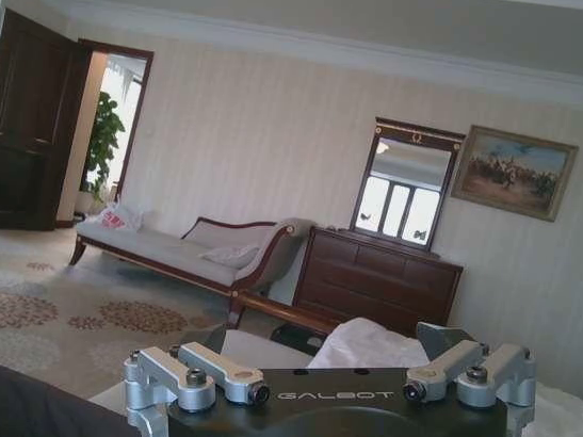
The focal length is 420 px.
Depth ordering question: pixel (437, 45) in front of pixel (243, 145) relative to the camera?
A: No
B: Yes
B
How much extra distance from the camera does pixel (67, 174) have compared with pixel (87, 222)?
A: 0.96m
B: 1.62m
A
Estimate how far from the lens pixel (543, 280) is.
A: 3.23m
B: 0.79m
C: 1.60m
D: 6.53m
A
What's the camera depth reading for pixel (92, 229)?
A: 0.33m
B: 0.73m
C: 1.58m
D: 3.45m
D
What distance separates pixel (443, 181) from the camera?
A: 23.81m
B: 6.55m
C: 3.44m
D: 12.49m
C
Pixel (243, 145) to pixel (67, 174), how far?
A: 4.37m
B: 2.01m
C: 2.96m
B
